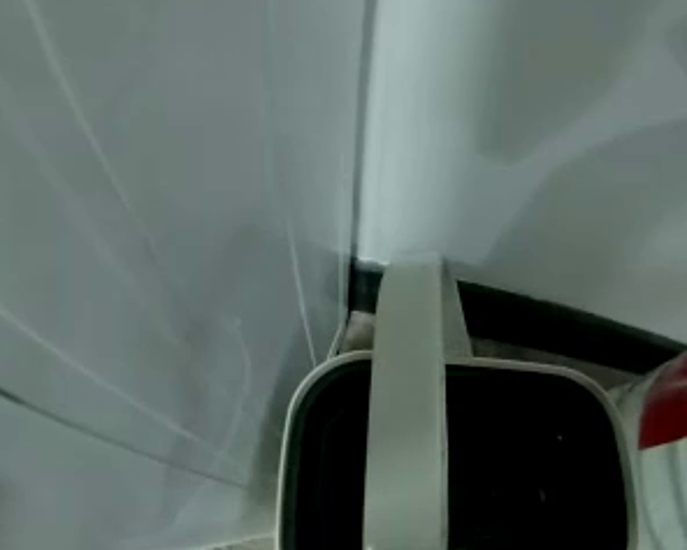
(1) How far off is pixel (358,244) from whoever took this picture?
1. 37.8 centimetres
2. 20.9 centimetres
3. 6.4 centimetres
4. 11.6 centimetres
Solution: 1
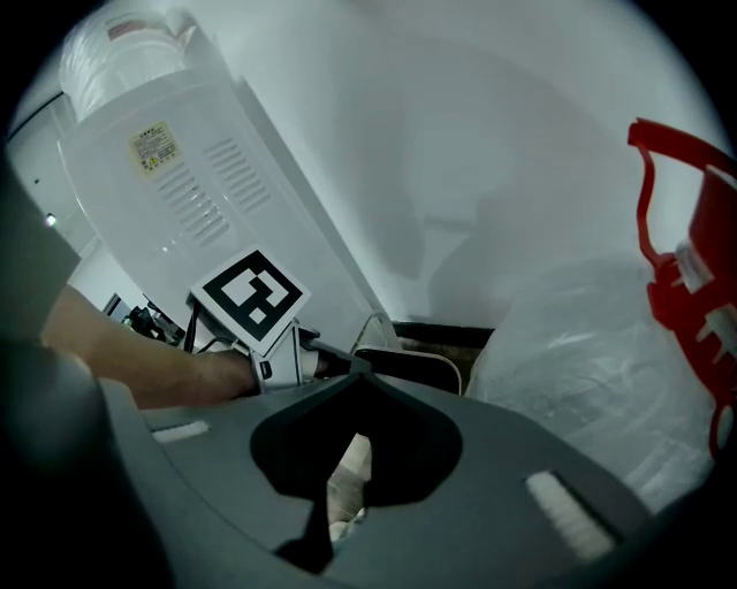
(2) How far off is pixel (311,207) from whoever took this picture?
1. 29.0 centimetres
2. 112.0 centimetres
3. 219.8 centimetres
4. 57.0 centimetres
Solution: 1
